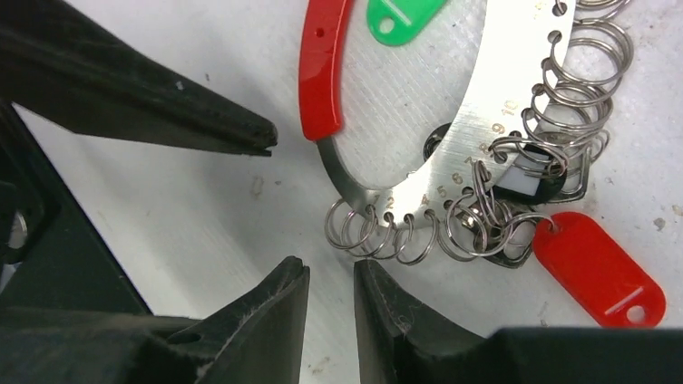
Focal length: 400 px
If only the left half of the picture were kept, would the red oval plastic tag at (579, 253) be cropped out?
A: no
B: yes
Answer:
B
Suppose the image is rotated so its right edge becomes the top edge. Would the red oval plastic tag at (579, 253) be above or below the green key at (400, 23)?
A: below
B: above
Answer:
B
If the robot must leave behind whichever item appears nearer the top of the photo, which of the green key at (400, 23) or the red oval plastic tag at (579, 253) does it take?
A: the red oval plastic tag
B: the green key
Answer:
A
